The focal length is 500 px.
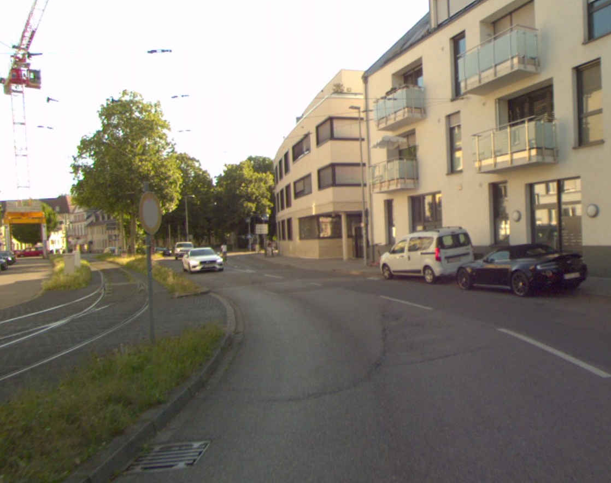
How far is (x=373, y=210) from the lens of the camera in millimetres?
27149

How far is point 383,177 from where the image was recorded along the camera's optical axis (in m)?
23.7

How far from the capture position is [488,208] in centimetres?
1787

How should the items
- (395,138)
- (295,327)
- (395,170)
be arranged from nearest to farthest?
1. (295,327)
2. (395,170)
3. (395,138)

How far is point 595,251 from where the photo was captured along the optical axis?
1315cm

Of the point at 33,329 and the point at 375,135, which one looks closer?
the point at 33,329

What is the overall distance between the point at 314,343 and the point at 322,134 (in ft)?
92.3

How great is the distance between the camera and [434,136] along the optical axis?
69.2 ft

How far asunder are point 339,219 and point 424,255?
895 inches

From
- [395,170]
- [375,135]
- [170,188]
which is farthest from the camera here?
[170,188]

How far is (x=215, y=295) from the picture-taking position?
1818 cm

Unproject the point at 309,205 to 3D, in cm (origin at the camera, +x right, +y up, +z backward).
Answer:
(74, 272, -3905)

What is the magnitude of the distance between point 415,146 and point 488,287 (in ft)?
36.8

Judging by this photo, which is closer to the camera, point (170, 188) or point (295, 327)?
point (295, 327)

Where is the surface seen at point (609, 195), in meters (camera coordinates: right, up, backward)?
(8.68, 1.35, -12.65)

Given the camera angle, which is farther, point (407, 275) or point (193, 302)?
point (407, 275)

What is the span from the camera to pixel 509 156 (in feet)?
50.3

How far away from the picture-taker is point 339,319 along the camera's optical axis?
35.2 feet

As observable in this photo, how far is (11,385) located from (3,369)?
1.18 m

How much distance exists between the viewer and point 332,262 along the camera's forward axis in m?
32.8

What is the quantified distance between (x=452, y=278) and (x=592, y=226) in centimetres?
469

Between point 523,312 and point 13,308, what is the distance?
49.3 feet

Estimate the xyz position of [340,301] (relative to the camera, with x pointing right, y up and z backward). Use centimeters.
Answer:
(108, -163, -1367)
